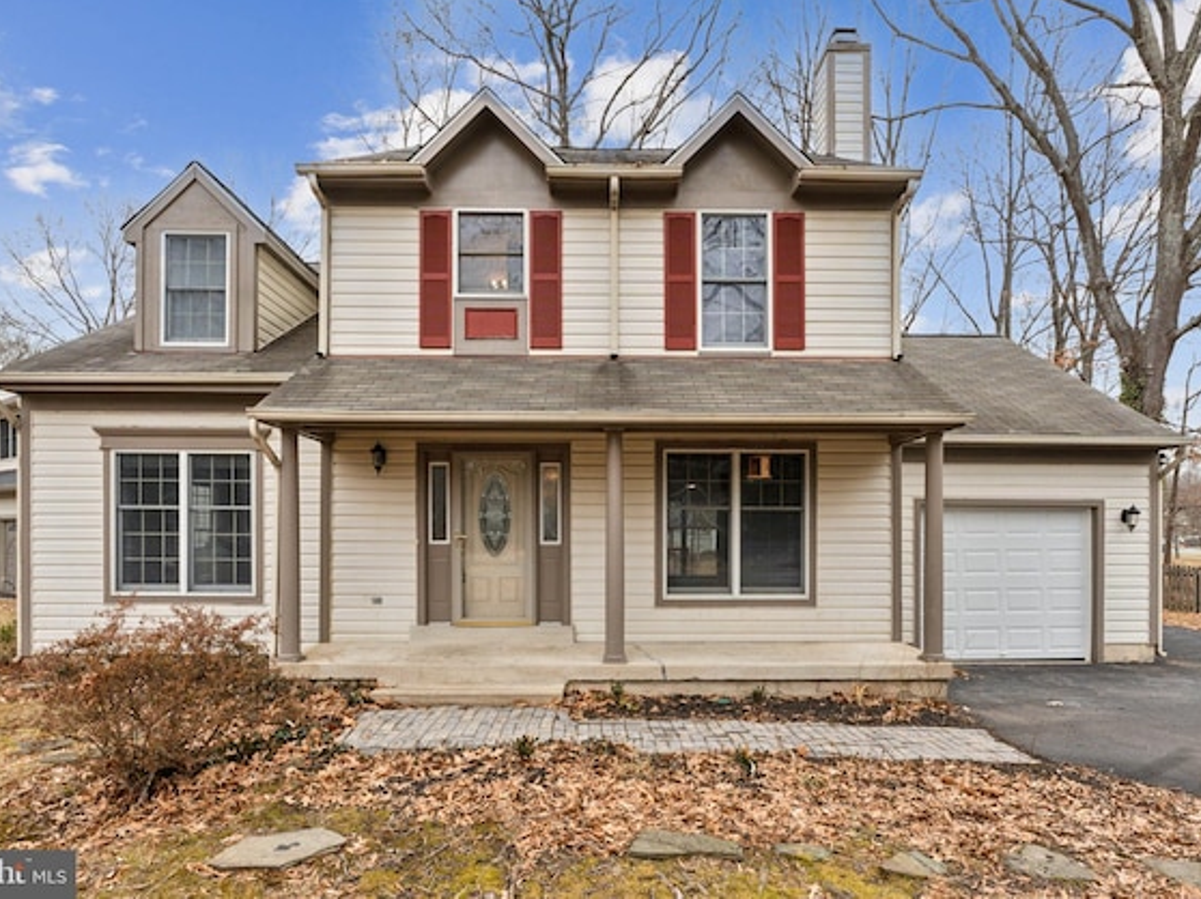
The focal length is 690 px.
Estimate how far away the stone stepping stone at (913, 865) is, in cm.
387.0
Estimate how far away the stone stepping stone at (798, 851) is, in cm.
398.6
